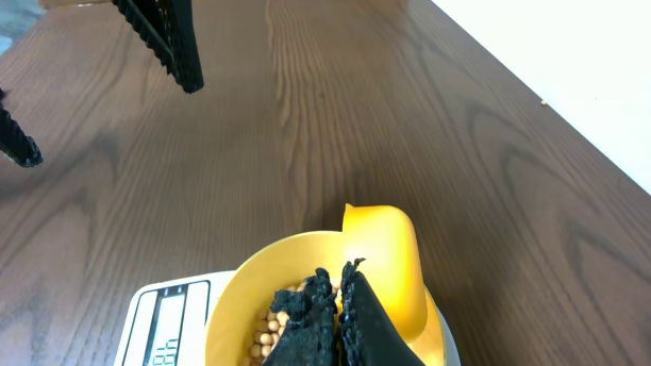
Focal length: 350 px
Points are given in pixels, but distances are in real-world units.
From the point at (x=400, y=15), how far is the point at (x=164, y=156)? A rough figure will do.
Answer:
53 cm
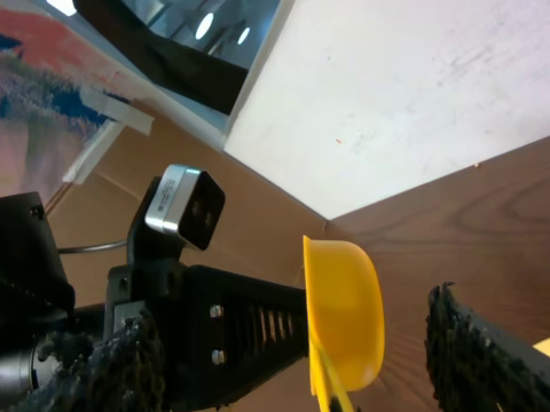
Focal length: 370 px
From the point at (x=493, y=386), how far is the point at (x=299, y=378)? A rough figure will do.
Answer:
65 cm
